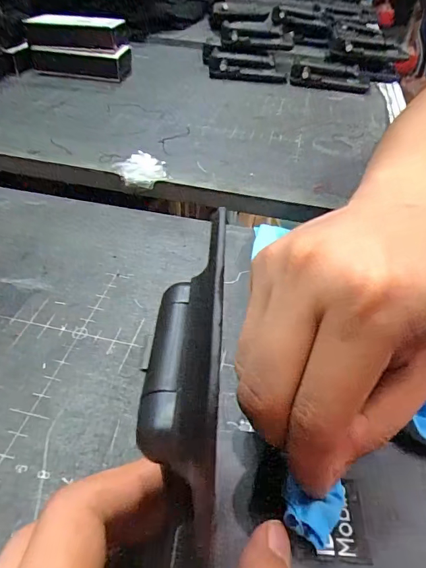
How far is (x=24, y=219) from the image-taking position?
0.299 m

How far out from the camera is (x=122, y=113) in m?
0.457

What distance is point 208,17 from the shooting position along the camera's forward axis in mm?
816

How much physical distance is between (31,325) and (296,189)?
0.772 feet

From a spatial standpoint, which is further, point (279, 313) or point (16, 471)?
point (16, 471)

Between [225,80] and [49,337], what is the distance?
47.9cm

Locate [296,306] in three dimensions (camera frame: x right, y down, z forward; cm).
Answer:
(2.7, 0.7, 13.2)

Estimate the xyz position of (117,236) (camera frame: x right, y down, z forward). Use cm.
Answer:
(-6.8, -3.4, 28.8)

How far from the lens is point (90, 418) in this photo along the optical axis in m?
0.186

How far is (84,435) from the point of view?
180 mm

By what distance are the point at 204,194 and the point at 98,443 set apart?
0.732 ft

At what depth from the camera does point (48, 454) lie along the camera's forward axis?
0.567ft

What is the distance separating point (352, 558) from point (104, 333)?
153mm

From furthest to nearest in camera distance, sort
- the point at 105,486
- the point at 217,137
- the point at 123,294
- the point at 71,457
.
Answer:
the point at 217,137 → the point at 123,294 → the point at 71,457 → the point at 105,486

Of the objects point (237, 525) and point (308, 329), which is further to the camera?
point (237, 525)

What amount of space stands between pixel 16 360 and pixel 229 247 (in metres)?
0.151

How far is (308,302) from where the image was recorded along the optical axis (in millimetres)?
130

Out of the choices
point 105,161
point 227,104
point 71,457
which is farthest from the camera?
point 227,104

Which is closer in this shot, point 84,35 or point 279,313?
point 279,313

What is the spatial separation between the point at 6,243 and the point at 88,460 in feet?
0.567

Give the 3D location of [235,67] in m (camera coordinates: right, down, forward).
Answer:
(0.031, -0.305, 0.566)

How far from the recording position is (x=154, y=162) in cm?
36.3

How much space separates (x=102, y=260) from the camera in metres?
0.269
